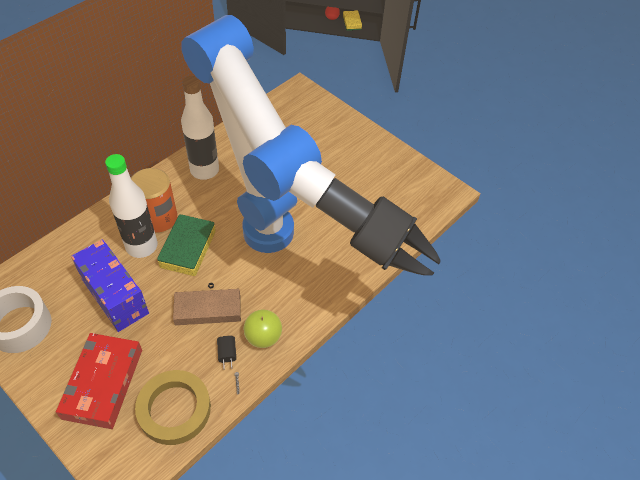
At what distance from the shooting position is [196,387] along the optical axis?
104.3cm

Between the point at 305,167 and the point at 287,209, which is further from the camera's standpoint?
the point at 287,209

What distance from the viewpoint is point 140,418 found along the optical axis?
1010 mm

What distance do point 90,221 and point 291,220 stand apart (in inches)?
15.41

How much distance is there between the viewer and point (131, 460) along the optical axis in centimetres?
99.5

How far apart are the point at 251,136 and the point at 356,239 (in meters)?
0.204

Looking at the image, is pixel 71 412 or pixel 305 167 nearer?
pixel 305 167

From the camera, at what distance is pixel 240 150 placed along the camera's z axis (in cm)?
107.9

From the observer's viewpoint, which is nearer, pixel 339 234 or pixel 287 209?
pixel 287 209

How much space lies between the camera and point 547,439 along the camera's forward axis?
1891mm

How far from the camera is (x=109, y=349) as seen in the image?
106.6cm

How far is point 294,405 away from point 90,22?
116.8 centimetres

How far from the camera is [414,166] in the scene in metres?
1.378

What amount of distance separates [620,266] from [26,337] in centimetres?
194.2

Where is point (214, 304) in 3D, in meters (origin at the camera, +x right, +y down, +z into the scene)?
(-0.184, 0.113, 1.135)

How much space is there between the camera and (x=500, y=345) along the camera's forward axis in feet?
6.777

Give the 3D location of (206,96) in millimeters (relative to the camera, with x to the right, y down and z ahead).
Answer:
(-324, -409, 1855)

